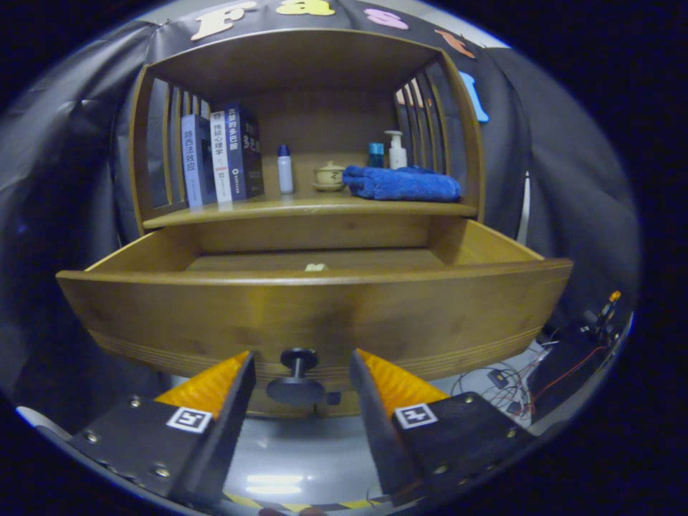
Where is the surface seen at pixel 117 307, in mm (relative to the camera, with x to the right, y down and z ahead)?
(-176, 44, 116)

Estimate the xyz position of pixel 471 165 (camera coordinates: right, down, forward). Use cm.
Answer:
(20.7, -16.4, 30.4)

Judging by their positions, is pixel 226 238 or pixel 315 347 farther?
pixel 226 238

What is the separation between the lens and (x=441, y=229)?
0.404 meters

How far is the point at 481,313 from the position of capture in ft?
0.475

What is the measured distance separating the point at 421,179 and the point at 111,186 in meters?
0.775

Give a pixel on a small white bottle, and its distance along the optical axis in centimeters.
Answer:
[285, 168], 48.0 centimeters

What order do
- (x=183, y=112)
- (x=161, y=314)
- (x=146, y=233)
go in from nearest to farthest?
(x=161, y=314)
(x=146, y=233)
(x=183, y=112)

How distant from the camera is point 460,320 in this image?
144 millimetres

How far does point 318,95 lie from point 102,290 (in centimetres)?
67.6

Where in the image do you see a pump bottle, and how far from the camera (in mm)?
(395, 149), 504 mm

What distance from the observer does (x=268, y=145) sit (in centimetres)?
53.7

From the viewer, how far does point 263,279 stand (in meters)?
0.120

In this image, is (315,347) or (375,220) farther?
(375,220)

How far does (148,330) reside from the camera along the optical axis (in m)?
0.126

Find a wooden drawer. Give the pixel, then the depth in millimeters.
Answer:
(312,308), 127 millimeters

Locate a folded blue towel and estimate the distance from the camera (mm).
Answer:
[402, 183], 320 mm

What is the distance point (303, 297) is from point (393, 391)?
0.074 metres

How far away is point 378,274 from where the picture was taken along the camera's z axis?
0.127 m

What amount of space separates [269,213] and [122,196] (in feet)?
1.851

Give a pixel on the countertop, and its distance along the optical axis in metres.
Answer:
(306,208), 0.295 metres

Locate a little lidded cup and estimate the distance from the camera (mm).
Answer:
(330,175), 487 mm

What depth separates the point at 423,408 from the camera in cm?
6.9
